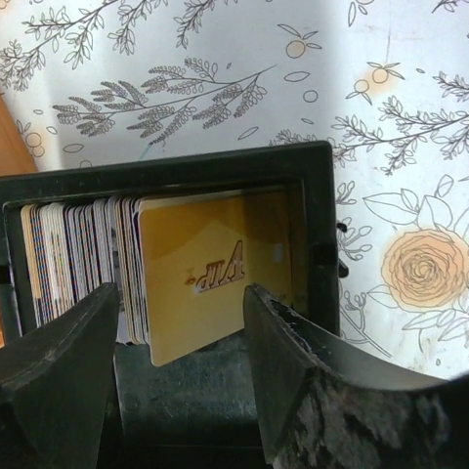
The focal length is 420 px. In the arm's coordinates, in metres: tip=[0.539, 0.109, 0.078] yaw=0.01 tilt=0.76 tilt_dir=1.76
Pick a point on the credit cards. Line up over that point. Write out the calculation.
Credit cards: pixel (78, 265)
Where the gripper would land: (180, 291)
Gap right in the image ~ -0.035 m
Gap up in the image ~ 0.010 m
Image right, in the arm's axes = (cos(yaw), sin(yaw)) = (cos(0.01), sin(0.01)) = (1.000, 0.010)
Image up, in the arm's axes = (-sin(yaw), cos(yaw)) = (-0.010, 1.000)
Move = gap right * image right + gap up * image up = -0.035 * (1.000, 0.010) + 0.010 * (-0.010, 1.000) = (-0.035, 0.010) m
Goal = tip + move = (0.539, 0.109) + (-0.035, 0.010) = (0.504, 0.119) m
Length of the move = sqrt((-0.035)**2 + 0.010**2) = 0.036 m
Lined up before the move (within 0.02 m)? 0.036 >= 0.02, so no
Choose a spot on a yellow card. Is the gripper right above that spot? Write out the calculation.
Yellow card: pixel (215, 275)
Where the gripper would land: (180, 291)
Gap right in the image ~ 0.011 m
Gap up in the image ~ 0.004 m
Image right, in the arm's axes = (cos(yaw), sin(yaw)) = (cos(0.01), sin(0.01)) = (1.000, 0.010)
Image up, in the arm's axes = (-sin(yaw), cos(yaw)) = (-0.010, 1.000)
Move = gap right * image right + gap up * image up = 0.011 * (1.000, 0.010) + 0.004 * (-0.010, 1.000) = (0.011, 0.004) m
Goal = tip + move = (0.539, 0.109) + (0.011, 0.004) = (0.550, 0.113) m
Length of the move = sqrt(0.011**2 + 0.004**2) = 0.012 m
Lined up (within 0.02 m)? 0.012 < 0.02, so yes
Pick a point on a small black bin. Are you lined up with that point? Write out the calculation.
Small black bin: pixel (155, 166)
Where the gripper would land: (180, 291)
Gap right in the image ~ -0.007 m
Gap up in the image ~ 0.043 m
Image right, in the arm's axes = (cos(yaw), sin(yaw)) = (cos(0.01), sin(0.01)) = (1.000, 0.010)
Image up, in the arm's axes = (-sin(yaw), cos(yaw)) = (-0.010, 1.000)
Move = gap right * image right + gap up * image up = -0.007 * (1.000, 0.010) + 0.043 * (-0.010, 1.000) = (-0.007, 0.043) m
Goal = tip + move = (0.539, 0.109) + (-0.007, 0.043) = (0.532, 0.152) m
Length of the move = sqrt((-0.007)**2 + 0.043**2) = 0.044 m
Lined up (within 0.02 m)? 0.044 >= 0.02, so no
